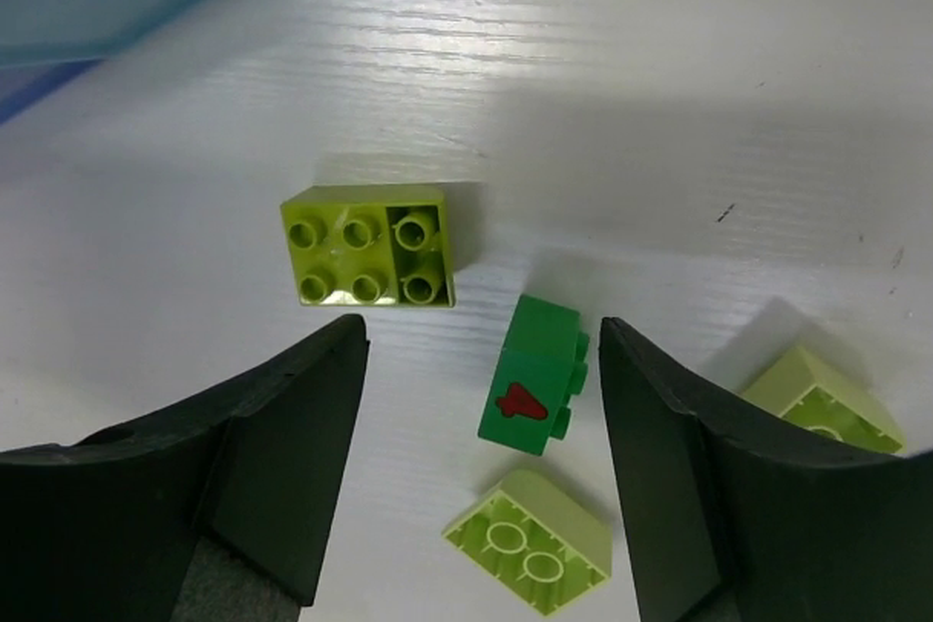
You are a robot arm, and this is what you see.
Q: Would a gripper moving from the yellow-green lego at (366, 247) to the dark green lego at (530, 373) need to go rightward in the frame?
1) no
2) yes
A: 2)
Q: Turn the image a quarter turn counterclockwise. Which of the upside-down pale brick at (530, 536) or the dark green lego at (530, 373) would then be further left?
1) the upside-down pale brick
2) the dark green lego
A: 2)
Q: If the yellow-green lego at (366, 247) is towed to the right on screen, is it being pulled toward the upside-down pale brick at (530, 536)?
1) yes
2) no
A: 1)
